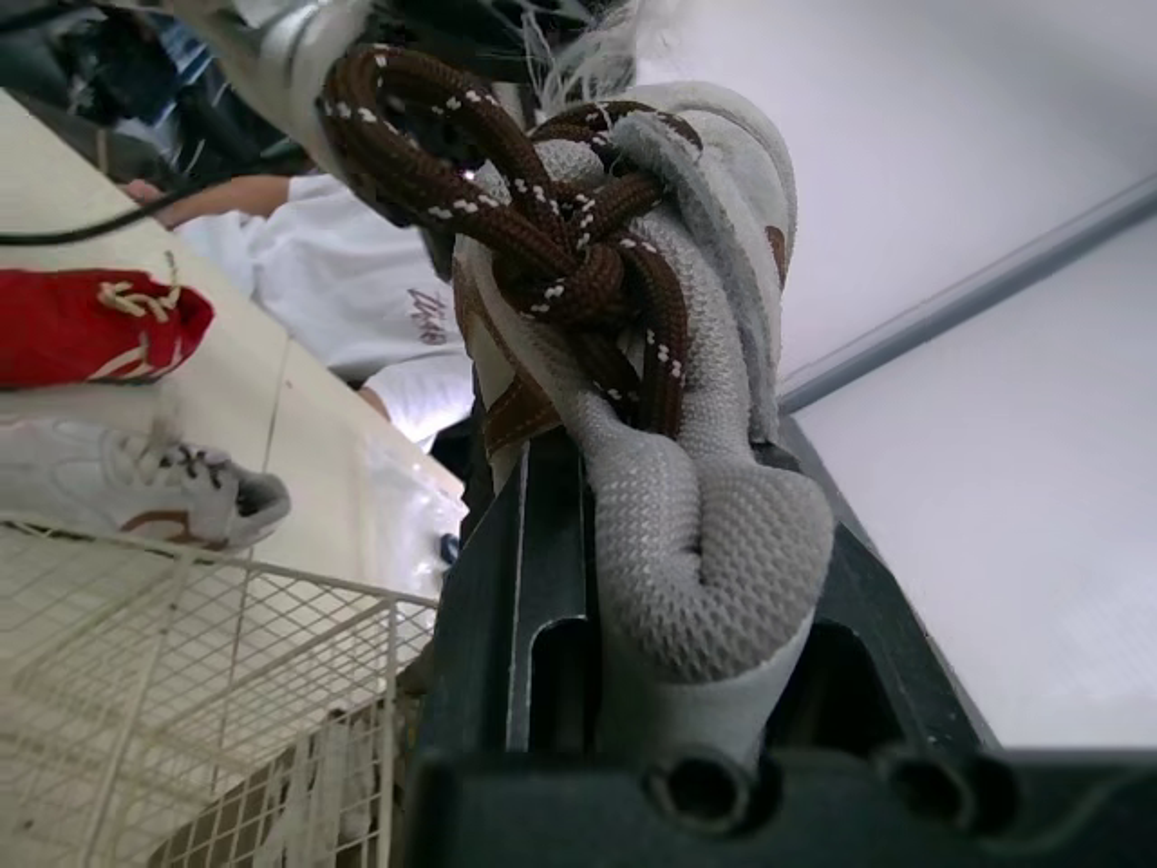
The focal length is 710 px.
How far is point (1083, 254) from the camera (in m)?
0.746
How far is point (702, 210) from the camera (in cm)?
7.7
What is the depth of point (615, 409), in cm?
7.2
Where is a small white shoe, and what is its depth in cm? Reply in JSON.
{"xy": [91, 478], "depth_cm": 35.7}
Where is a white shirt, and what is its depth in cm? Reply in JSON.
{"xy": [348, 279], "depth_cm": 97.2}
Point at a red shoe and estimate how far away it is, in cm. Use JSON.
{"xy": [98, 324], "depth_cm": 40.3}
